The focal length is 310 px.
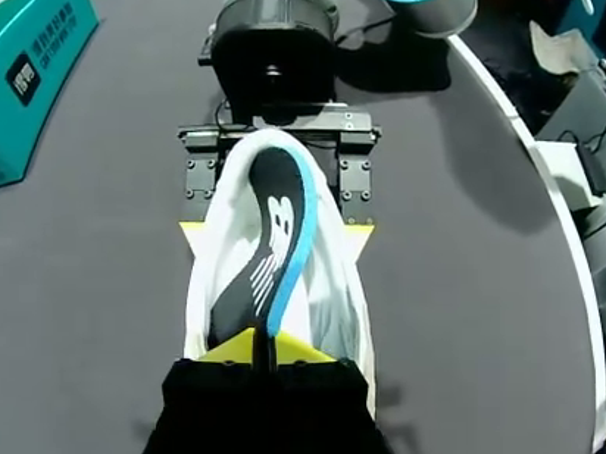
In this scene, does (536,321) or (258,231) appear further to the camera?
(536,321)

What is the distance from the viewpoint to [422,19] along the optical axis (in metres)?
0.241

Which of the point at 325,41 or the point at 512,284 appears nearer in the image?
the point at 325,41

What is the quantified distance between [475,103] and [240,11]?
342mm

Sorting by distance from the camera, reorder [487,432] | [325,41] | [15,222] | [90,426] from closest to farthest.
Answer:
[325,41], [90,426], [487,432], [15,222]

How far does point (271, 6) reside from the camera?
0.122 metres

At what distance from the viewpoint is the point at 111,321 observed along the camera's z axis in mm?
201

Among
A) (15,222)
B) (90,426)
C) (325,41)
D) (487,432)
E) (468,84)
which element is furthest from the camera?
(468,84)

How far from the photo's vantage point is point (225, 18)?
128 millimetres

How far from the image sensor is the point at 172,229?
237 mm

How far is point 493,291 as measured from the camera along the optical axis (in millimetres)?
236

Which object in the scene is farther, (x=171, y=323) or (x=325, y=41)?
(x=171, y=323)

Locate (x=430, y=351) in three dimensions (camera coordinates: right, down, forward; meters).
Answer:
(0.099, 0.096, 0.212)

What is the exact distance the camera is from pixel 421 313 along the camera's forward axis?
224 mm

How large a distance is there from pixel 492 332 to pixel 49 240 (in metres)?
0.406

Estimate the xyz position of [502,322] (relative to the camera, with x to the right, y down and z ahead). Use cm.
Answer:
(17.6, 8.4, 22.4)

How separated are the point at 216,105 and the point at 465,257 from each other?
0.283 meters

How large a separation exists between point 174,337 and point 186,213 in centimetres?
9.3

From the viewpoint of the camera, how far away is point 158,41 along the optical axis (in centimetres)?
35.3

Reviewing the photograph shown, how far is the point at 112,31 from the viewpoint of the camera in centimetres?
37.2

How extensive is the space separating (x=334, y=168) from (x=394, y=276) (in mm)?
99

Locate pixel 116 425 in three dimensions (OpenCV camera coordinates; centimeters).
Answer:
(-13.5, 15.1, 16.7)

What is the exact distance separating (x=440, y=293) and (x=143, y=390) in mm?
240
